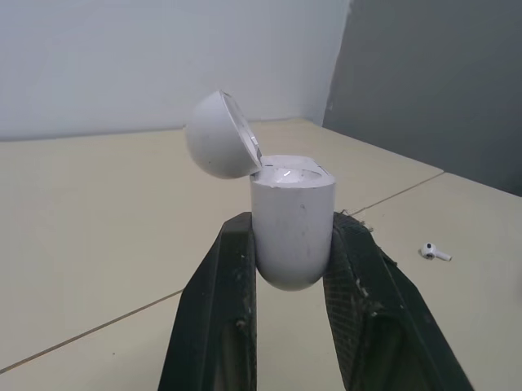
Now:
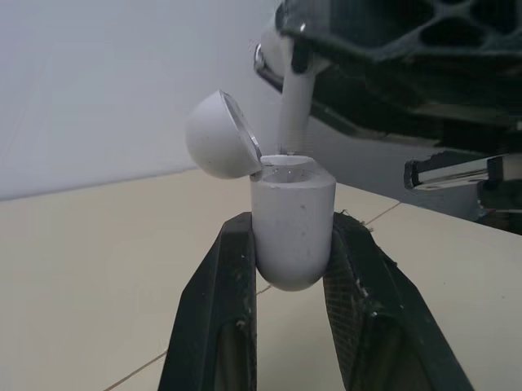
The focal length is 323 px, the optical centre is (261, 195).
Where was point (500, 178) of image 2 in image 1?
moved
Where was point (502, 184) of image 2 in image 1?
moved
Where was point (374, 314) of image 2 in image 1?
on the gripper
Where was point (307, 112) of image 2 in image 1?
moved
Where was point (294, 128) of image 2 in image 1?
moved
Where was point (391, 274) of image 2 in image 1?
on the gripper
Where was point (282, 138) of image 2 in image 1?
moved
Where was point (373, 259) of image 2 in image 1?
on the gripper
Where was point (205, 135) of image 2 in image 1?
moved
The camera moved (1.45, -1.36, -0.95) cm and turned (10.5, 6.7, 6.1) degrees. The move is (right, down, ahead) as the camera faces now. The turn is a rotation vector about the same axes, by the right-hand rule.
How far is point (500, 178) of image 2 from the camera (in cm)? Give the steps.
Same point in image 1: it moved, so can't triangulate
Depth by eye: about 9.5 cm
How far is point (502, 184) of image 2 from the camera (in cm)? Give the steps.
Same point in image 1: it moved, so can't triangulate
Depth by eye: about 9.7 cm
